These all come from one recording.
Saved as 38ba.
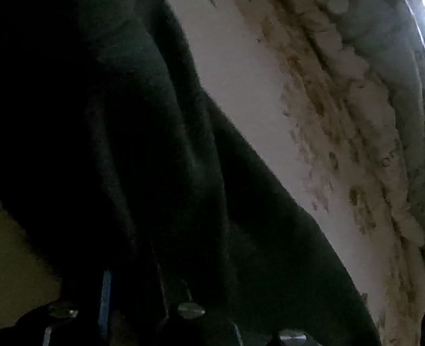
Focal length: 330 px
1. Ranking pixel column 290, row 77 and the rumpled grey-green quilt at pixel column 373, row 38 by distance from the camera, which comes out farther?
rumpled grey-green quilt at pixel column 373, row 38
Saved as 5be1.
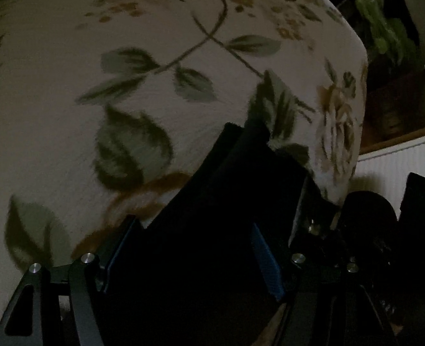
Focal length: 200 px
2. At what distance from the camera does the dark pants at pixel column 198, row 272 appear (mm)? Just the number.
121
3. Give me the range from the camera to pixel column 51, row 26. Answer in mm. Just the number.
103
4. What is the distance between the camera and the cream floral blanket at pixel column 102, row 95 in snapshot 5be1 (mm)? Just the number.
115
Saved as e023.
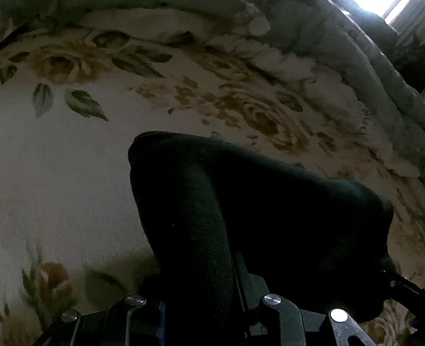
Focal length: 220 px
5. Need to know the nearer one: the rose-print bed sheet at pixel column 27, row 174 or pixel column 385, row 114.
rose-print bed sheet at pixel column 27, row 174
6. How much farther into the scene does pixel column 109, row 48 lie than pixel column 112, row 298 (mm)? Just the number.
190
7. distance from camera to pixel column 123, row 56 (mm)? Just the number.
336
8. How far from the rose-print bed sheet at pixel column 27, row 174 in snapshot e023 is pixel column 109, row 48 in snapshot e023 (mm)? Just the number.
285
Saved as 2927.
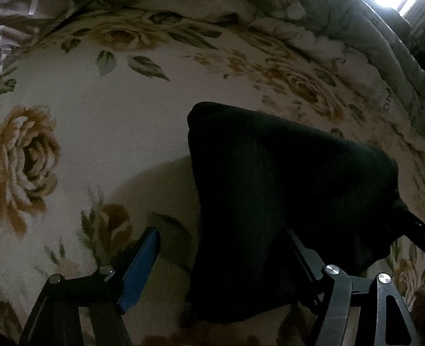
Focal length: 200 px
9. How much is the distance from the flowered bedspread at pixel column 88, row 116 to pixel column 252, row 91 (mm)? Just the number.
223
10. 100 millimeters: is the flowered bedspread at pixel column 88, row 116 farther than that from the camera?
Yes
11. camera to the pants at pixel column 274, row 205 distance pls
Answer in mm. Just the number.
124
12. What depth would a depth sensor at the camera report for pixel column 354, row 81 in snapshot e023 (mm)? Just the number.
451
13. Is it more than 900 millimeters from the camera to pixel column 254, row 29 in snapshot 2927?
No
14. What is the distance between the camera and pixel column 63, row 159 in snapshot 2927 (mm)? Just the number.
157
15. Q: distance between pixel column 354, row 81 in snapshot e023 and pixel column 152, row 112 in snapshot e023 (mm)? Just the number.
495
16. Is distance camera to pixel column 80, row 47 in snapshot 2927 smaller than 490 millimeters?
Yes
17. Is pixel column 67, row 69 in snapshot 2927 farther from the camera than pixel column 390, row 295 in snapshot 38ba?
No
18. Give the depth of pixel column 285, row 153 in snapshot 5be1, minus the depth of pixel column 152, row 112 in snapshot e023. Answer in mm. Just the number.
-124
